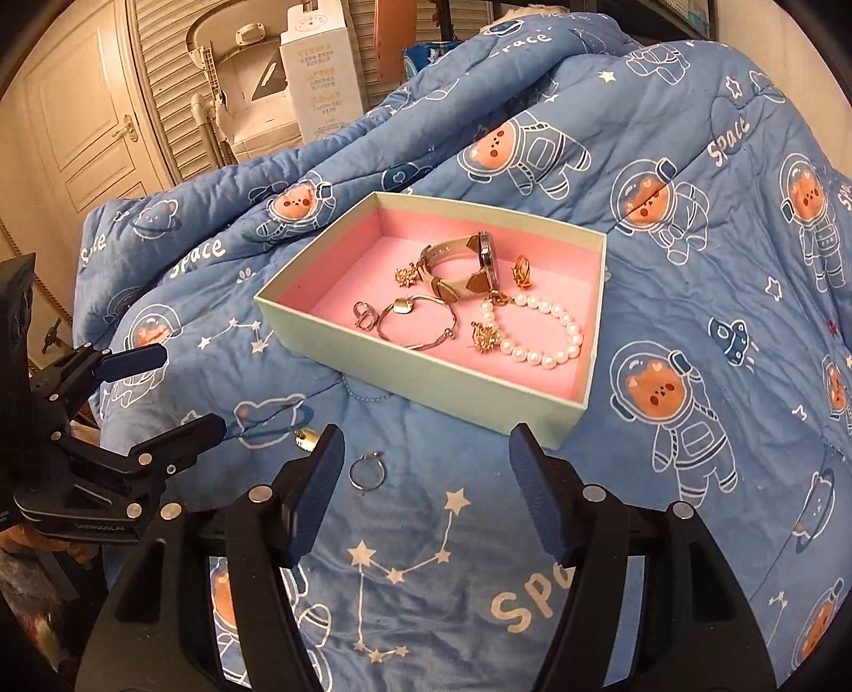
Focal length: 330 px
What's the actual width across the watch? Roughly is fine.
2 in.
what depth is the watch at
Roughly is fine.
9 in.
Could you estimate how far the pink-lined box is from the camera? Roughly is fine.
11 in.
